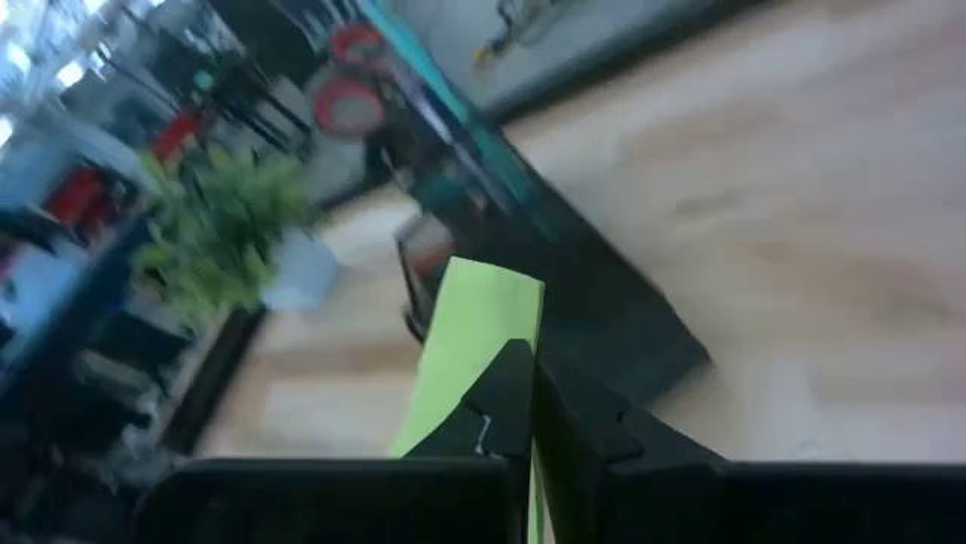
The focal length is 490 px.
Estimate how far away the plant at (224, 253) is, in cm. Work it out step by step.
True size ≈ 13.7 cm
Edges: (217, 312), (236, 156)
Apparent size = √((236 - 217)² + (312 - 156)²) = 157 px
Depth = focal length × true size / apparent size = 490 × 13.7 / 157 = 42.8 cm
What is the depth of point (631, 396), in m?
0.20
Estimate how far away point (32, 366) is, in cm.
81.2
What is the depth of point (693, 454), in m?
0.06
